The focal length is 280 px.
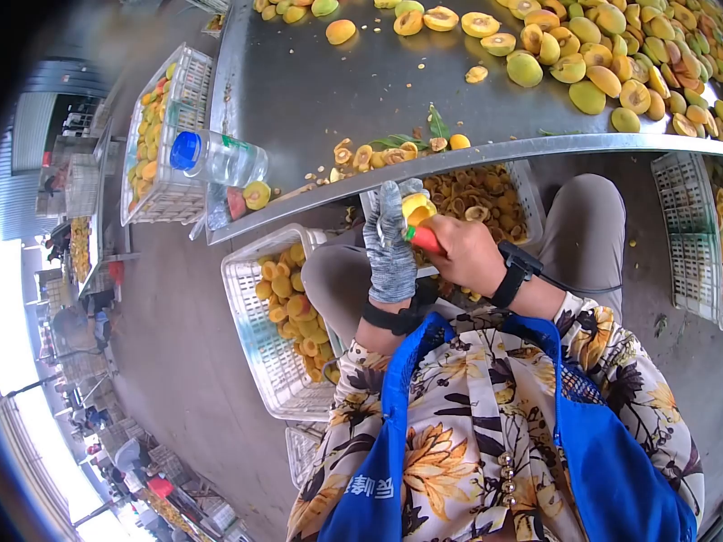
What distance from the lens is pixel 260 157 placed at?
1.727 feet

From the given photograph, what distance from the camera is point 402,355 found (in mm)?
270

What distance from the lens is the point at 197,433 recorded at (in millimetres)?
1596

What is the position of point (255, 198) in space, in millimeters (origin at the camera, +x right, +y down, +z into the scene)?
(-212, -142, 507)

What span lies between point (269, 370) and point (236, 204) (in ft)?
1.828

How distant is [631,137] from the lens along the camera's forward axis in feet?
0.733

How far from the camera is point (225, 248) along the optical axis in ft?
3.741

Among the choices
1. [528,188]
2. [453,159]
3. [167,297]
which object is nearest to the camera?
[453,159]

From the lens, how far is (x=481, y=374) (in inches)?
10.05

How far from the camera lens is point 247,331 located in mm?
804

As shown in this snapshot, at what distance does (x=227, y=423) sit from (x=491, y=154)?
1.831m

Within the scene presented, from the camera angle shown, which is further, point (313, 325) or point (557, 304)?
point (313, 325)

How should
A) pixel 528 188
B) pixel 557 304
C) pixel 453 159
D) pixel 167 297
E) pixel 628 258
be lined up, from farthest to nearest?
pixel 167 297 → pixel 628 258 → pixel 528 188 → pixel 453 159 → pixel 557 304

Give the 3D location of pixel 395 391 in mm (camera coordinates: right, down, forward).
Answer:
(28, 105, 226)

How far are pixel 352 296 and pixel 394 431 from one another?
0.246m

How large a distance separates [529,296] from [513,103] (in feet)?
1.056

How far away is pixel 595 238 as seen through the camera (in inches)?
10.76

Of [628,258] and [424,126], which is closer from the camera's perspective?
[424,126]

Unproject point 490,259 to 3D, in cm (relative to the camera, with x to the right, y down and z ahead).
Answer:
(13.5, -1.3, 27.1)

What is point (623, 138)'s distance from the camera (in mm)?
229

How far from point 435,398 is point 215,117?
765 mm

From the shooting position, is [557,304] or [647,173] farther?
[647,173]

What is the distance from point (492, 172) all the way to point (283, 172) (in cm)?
50.7
